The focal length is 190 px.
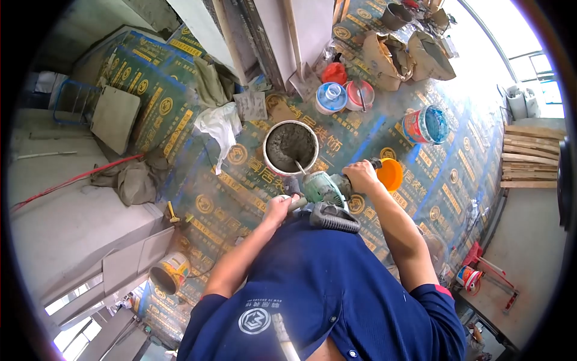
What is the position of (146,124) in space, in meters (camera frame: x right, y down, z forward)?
(-1.337, -0.550, 1.257)

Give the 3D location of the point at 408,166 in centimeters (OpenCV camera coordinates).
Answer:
(103.2, -15.9, 139.0)

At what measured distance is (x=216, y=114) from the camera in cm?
121.2

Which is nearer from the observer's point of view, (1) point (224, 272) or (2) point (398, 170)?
(1) point (224, 272)

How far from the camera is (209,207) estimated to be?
1367 mm

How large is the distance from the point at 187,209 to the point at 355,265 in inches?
59.94

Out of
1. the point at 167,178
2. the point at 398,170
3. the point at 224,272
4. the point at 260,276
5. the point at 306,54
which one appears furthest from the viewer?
the point at 167,178

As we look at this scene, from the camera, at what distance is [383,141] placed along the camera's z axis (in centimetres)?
135.5

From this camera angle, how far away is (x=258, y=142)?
132.4cm

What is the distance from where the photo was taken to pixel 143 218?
1105 millimetres

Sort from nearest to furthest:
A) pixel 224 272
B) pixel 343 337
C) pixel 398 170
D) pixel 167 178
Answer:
pixel 343 337 < pixel 224 272 < pixel 398 170 < pixel 167 178

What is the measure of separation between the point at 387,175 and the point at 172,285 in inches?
74.15

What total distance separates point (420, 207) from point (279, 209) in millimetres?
1532

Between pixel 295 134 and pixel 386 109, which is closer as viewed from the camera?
pixel 295 134

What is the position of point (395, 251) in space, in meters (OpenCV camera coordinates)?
(0.240, 0.154, 0.358)

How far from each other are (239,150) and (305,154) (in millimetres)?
529

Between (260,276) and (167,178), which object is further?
(167,178)

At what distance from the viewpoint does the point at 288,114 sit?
4.307 feet

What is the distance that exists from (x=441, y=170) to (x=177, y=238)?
2578mm

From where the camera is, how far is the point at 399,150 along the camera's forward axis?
4.481 feet

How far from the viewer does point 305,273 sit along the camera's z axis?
0.284 m

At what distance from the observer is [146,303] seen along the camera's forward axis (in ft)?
4.488

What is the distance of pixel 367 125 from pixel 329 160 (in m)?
0.419
